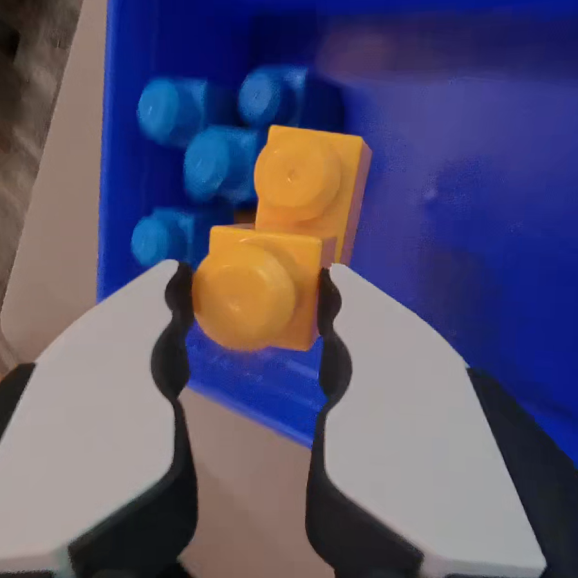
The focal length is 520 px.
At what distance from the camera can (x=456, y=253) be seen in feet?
0.937

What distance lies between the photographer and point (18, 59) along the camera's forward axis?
156.6cm

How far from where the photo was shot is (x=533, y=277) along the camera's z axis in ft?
0.879

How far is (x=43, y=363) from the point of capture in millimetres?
88

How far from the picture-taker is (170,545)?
0.072 m

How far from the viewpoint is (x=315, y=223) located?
169 mm

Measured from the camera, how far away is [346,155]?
0.560ft

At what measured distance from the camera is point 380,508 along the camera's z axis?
0.068 m

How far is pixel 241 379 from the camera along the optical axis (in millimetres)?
271
